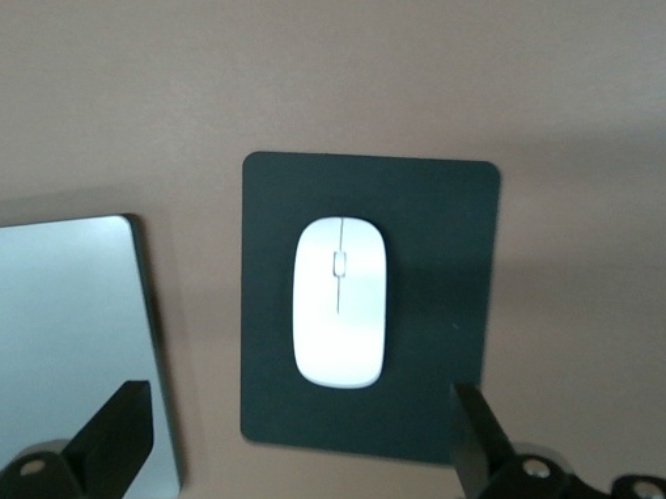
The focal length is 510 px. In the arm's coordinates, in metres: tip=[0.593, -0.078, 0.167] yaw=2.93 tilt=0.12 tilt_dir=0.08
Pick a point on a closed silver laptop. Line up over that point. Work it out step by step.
Closed silver laptop: at (28, 330)
Going straight down, the gripper lands at: (345, 287)
Offset right in the image ≈ -0.227 m
Offset up in the image ≈ -0.038 m
Image right, in the arm's axes = (cos(yaw), sin(yaw)) = (cos(2.93), sin(2.93)) = (-0.978, 0.210)
Image up, in the arm's axes = (-sin(yaw), cos(yaw)) = (-0.210, -0.978)
Move = offset right × image right + offset up × image up = -0.227 × (-0.978, 0.210) + (-0.038) × (-0.210, -0.978) = (0.230, -0.011) m
Goal = tip + move = (0.593, -0.078) + (0.230, -0.011) = (0.823, -0.089) m
Distance to move = √(0.230² + (-0.011)²) = 0.230 m
Lined up before moving (within 0.02 m)? 0.230 ≥ 0.02, so no
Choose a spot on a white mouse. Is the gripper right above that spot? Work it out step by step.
White mouse: at (339, 301)
Going straight down, the gripper lands at: (345, 287)
Offset right in the image ≈ -0.004 m
Offset up in the image ≈ -0.009 m
Image right, in the arm's axes = (cos(yaw), sin(yaw)) = (cos(2.93), sin(2.93)) = (-0.978, 0.210)
Image up, in the arm's axes = (-sin(yaw), cos(yaw)) = (-0.210, -0.978)
Move = offset right × image right + offset up × image up = -0.004 × (-0.978, 0.210) + (-0.009) × (-0.210, -0.978) = (0.006, 0.008) m
Goal = tip + move = (0.593, -0.078) + (0.006, 0.008) = (0.599, -0.070) m
Distance to move = √(0.006² + 0.008²) = 0.010 m
Lined up (within 0.02 m)? 0.010 < 0.02, so yes
